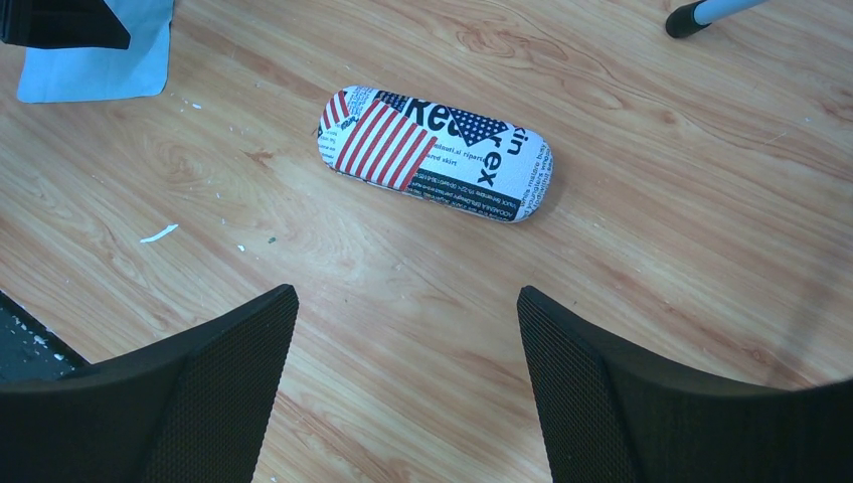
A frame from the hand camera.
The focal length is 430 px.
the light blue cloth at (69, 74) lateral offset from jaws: left by 302 millimetres
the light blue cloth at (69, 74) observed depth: 372 millimetres
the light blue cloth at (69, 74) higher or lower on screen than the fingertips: higher
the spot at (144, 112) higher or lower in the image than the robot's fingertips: higher
